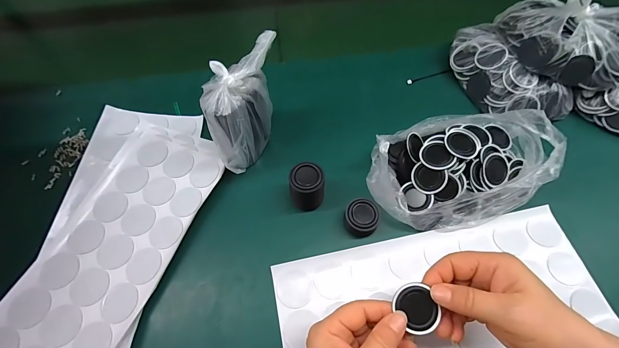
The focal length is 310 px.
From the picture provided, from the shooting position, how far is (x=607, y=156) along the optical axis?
1.341 feet

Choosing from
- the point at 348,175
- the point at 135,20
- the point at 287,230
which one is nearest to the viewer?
the point at 287,230

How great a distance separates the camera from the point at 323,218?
1.226 ft

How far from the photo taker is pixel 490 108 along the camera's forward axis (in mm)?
425

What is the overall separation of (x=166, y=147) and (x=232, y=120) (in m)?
0.151

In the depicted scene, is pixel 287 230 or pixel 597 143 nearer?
pixel 287 230

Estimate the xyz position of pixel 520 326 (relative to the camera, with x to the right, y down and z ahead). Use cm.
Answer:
(14.8, 10.7, 21.6)

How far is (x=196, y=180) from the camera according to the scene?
387 millimetres

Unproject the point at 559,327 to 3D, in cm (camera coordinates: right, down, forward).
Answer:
(17.2, 10.5, 21.2)

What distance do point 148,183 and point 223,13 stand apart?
0.822m

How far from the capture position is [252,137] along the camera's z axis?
358 mm

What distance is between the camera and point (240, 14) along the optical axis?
1.033 meters

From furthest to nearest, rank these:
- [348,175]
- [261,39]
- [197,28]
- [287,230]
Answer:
[197,28]
[348,175]
[287,230]
[261,39]

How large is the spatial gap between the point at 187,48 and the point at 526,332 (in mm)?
1122

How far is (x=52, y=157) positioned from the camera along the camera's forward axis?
415mm

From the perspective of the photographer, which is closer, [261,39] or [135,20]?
[261,39]

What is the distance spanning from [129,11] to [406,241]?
979 millimetres

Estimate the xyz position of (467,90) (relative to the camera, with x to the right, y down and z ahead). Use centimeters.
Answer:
(22.9, -12.1, 44.9)

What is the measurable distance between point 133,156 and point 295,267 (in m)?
0.262

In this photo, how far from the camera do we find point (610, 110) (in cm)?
39.7

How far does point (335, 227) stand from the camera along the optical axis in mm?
370

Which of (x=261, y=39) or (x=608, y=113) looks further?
(x=608, y=113)

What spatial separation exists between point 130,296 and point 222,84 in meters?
0.241
